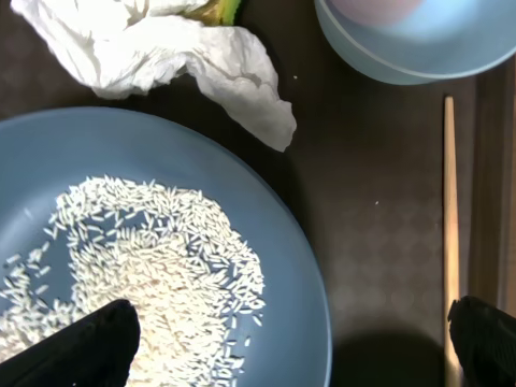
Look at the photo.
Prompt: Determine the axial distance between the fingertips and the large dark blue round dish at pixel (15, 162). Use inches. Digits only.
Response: 3.1

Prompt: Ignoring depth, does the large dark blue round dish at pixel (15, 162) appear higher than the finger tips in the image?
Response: yes

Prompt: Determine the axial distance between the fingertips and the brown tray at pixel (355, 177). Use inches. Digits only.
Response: 4.4

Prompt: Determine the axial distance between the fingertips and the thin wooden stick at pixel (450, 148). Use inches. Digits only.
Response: 4.7

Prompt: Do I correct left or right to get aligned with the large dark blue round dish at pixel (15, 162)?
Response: left

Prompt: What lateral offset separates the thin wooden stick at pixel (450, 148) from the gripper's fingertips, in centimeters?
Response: 9.1 right

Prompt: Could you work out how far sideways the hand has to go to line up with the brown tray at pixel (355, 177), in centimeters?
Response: 3.7 right

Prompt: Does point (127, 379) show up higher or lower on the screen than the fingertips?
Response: lower

